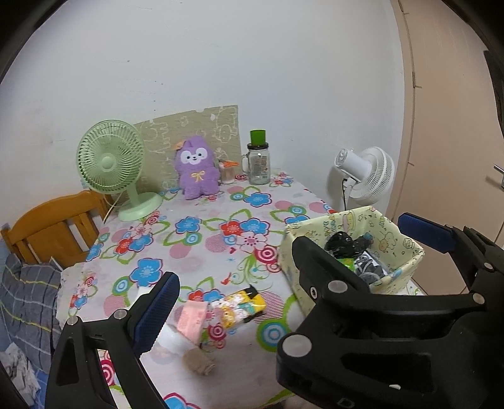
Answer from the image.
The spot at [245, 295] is 23 mm above the table.
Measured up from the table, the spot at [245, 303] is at 24 mm.
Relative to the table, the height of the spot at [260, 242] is 0 mm.
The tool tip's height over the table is 173 mm.
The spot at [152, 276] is 0 mm above the table.
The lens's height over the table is 275 mm.
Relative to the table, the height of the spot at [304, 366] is 220 mm.
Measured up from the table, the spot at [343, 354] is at 220 mm.
